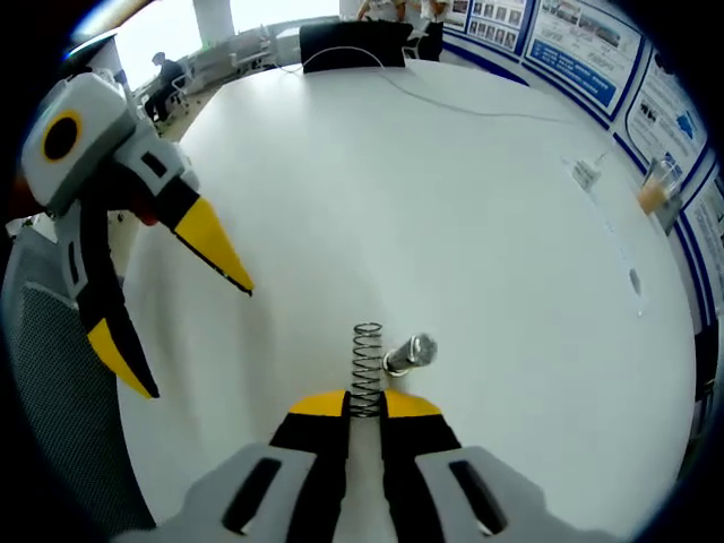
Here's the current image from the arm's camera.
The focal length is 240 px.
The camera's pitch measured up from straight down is 27°.
